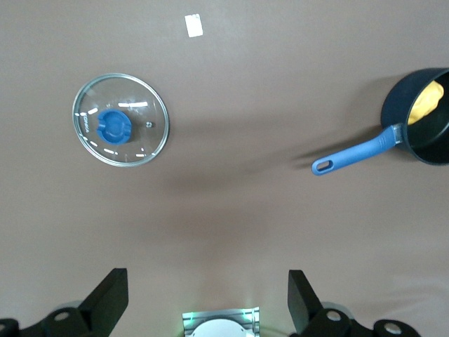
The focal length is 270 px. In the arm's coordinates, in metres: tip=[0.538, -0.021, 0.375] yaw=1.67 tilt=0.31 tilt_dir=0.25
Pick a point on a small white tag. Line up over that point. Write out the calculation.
Small white tag: pixel (192, 20)
Where the gripper would land: (210, 128)
Error right in the image ~ -0.022 m
Error up in the image ~ 0.182 m
Image right, in the arm's axes = (cos(yaw), sin(yaw)) = (cos(1.67), sin(1.67)) = (-0.099, 0.995)
Image up, in the arm's axes = (-sin(yaw), cos(yaw)) = (-0.995, -0.099)
Move = error right * image right + error up * image up = -0.022 * (-0.099, 0.995) + 0.182 * (-0.995, -0.099) = (-0.179, -0.040) m
Goal = tip + move = (0.538, -0.021) + (-0.179, -0.040) = (0.359, -0.061) m
Length of the move = sqrt((-0.179)**2 + (-0.040)**2) = 0.183 m
Already lined up (within 0.02 m)? 0.183 >= 0.02, so no
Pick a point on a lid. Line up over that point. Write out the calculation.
Lid: pixel (121, 116)
Where the gripper would land: (210, 128)
Error right in the image ~ -0.148 m
Error up in the image ~ 0.038 m
Image right, in the arm's axes = (cos(yaw), sin(yaw)) = (cos(1.67), sin(1.67)) = (-0.099, 0.995)
Image up, in the arm's axes = (-sin(yaw), cos(yaw)) = (-0.995, -0.099)
Move = error right * image right + error up * image up = -0.148 * (-0.099, 0.995) + 0.038 * (-0.995, -0.099) = (-0.023, -0.151) m
Goal = tip + move = (0.538, -0.021) + (-0.023, -0.151) = (0.515, -0.172) m
Length of the move = sqrt((-0.023)**2 + (-0.151)**2) = 0.153 m
Already lined up (within 0.02 m)? 0.153 >= 0.02, so no
